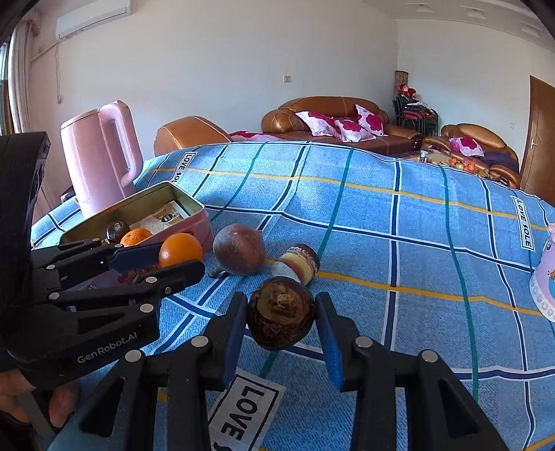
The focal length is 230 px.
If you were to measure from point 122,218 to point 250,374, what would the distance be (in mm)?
293

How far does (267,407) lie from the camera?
107 mm

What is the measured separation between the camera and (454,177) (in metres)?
0.26

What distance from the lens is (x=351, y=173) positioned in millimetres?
310

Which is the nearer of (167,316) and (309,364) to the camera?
(309,364)

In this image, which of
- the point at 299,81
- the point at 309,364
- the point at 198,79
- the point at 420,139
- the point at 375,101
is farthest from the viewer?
the point at 375,101

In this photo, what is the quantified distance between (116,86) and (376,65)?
3.69 m

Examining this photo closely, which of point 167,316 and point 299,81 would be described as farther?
point 299,81

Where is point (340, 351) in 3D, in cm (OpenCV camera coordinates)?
(2.2, 4.4, 6.9)

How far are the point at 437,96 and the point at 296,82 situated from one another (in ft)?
8.24

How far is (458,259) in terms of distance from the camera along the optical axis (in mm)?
192

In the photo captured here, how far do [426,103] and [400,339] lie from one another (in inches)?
170.90

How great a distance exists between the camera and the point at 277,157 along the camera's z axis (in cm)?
36.3

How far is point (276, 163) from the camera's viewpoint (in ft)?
1.18

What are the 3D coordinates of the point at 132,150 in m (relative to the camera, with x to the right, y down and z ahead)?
(-0.259, -0.139, 0.331)

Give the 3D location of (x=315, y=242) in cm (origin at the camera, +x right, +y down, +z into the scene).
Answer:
(4.1, 1.8, 24.4)

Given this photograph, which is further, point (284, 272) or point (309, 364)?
point (284, 272)

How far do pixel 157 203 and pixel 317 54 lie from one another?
10.015ft

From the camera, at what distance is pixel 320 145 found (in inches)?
13.98

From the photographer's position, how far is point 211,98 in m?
2.01

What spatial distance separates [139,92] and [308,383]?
95.56 inches

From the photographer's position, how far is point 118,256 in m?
0.14

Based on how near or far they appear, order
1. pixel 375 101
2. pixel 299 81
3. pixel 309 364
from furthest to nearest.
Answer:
pixel 375 101
pixel 299 81
pixel 309 364
